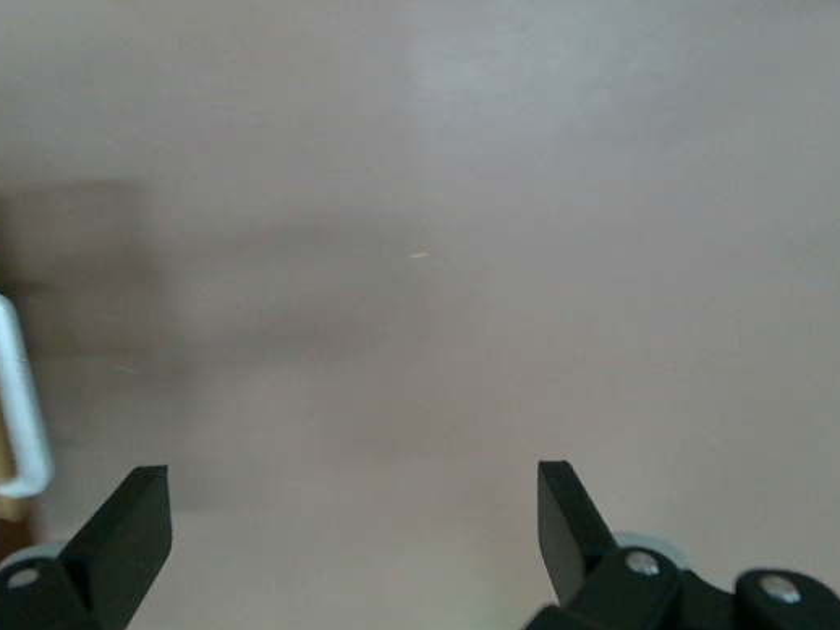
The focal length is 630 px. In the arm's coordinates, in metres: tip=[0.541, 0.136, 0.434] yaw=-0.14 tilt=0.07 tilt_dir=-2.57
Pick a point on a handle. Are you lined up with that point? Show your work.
Handle: pixel (15, 389)
Spot straight below the gripper: (405, 233)
Error right in the image ≈ -0.301 m
Error up in the image ≈ -0.100 m
Image right, in the arm's axes = (cos(yaw), sin(yaw)) = (cos(-0.14), sin(-0.14)) = (0.990, -0.140)
Image up, in the arm's axes = (-sin(yaw), cos(yaw)) = (0.140, 0.990)
Move = error right × image right + error up × image up = -0.301 × (0.990, -0.140) + (-0.100) × (0.140, 0.990) = (-0.312, -0.057) m
New position = tip + move = (0.541, 0.136) + (-0.312, -0.057) = (0.229, 0.079) m
Distance to move = √((-0.312)² + (-0.057)²) = 0.317 m
Lined up (within 0.02 m)? 0.317 ≥ 0.02, so no
